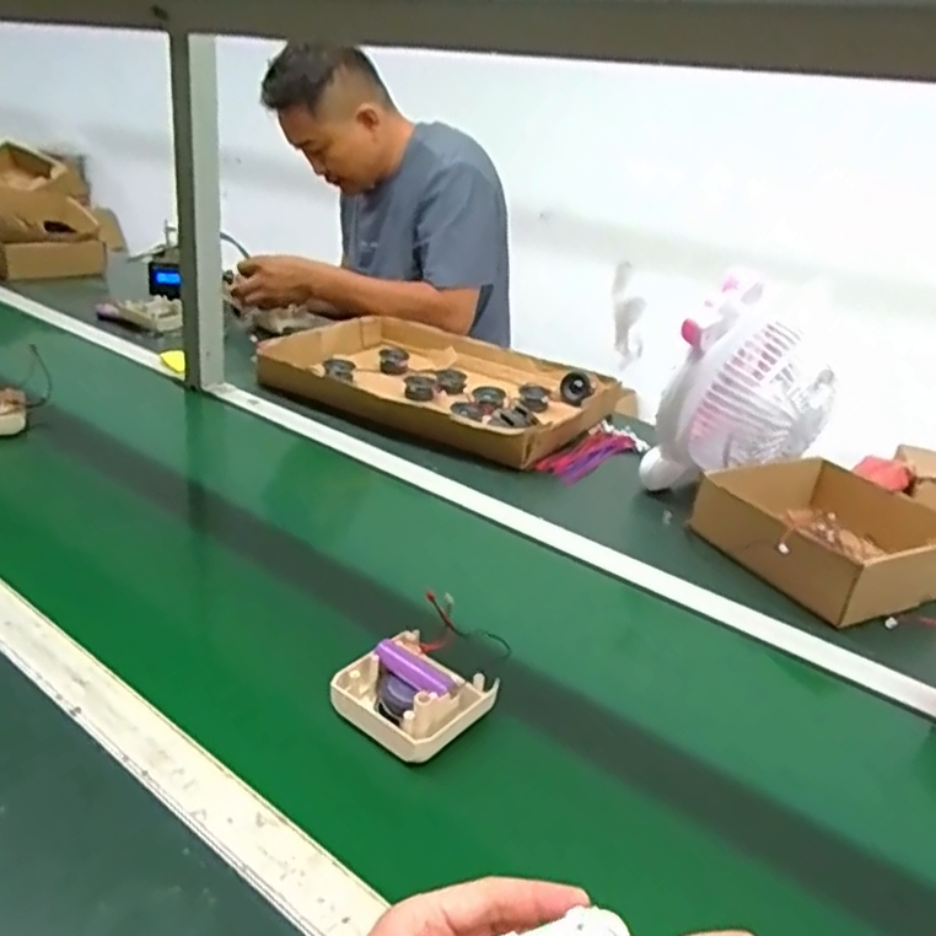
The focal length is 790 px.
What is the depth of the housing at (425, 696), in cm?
56.2
